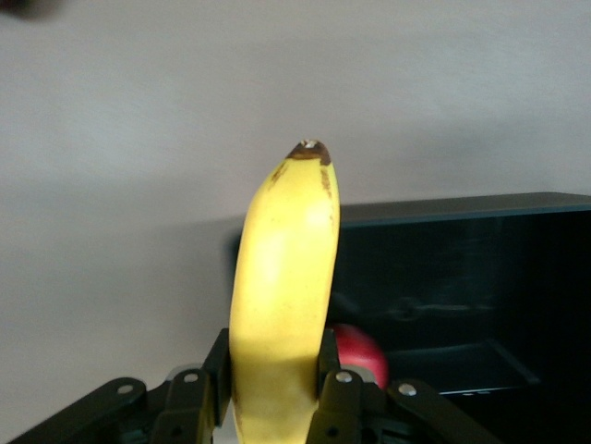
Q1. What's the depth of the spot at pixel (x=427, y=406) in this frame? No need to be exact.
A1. 10 centimeters

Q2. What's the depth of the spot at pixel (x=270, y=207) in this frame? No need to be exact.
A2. 13 centimeters

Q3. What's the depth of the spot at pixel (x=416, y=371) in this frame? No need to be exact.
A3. 39 centimeters

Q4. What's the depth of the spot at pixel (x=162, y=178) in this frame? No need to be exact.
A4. 33 centimeters

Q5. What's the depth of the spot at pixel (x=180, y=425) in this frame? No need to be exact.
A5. 9 centimeters

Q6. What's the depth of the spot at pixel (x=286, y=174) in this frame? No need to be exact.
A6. 13 centimeters

